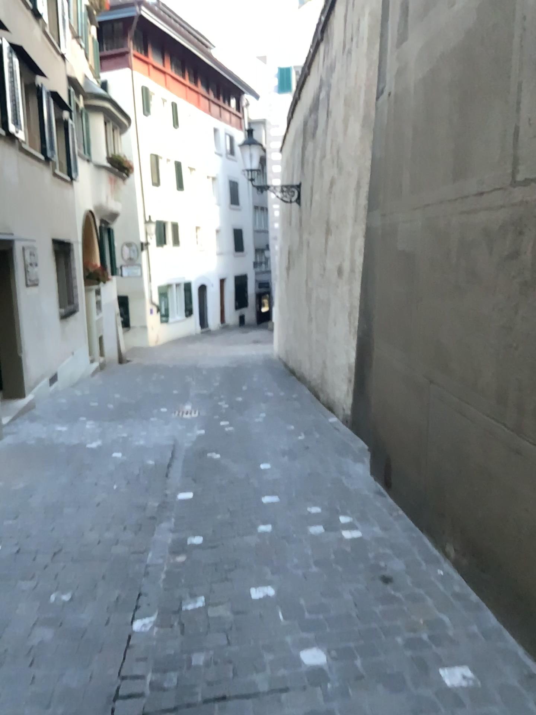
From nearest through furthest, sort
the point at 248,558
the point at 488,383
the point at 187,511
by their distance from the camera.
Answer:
the point at 488,383, the point at 248,558, the point at 187,511

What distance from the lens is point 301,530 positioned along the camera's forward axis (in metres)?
3.38

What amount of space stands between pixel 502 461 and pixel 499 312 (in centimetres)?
57

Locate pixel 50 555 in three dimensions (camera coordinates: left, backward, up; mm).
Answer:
(1128, -3127, -1073)

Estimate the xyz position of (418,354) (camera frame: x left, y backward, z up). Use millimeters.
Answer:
(-835, -3299, -28)

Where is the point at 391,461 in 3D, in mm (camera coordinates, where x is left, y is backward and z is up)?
(-808, -3912, -724)

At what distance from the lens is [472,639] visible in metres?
2.21

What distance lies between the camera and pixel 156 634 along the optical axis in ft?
7.82

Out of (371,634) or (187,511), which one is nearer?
(371,634)

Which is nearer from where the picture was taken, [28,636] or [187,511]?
[28,636]

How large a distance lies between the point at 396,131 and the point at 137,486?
296cm

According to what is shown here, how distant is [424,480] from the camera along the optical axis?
3.24 meters

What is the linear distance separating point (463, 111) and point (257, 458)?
121 inches

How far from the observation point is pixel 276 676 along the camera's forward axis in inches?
81.7

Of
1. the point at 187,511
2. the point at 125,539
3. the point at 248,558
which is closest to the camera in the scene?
the point at 248,558

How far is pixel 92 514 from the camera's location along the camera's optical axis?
374 cm

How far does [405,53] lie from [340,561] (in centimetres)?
288

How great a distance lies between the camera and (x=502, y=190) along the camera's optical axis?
227cm

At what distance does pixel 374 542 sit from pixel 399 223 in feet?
6.03

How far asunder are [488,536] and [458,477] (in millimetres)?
369

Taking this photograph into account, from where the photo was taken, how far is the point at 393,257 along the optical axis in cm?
374

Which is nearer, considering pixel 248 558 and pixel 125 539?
pixel 248 558

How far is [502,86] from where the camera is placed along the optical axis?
225cm
